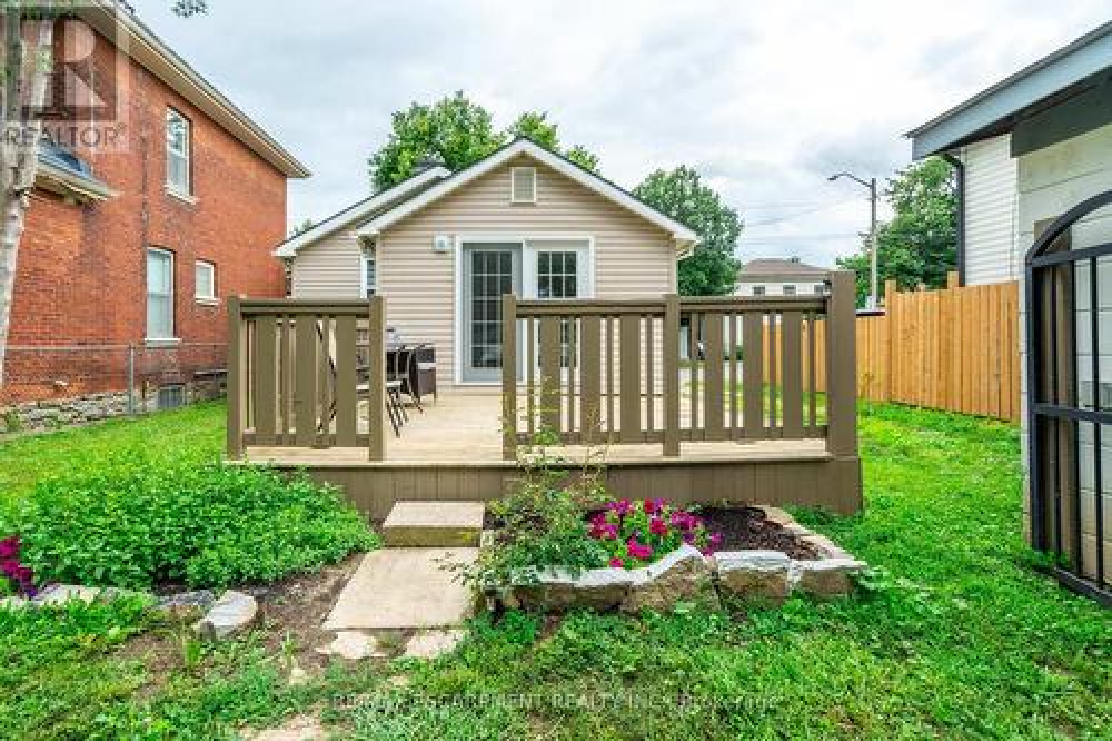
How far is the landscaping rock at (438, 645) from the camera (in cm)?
238.5
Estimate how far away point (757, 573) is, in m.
2.662
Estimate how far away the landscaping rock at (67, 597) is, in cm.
260.2
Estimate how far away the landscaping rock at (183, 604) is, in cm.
256.2
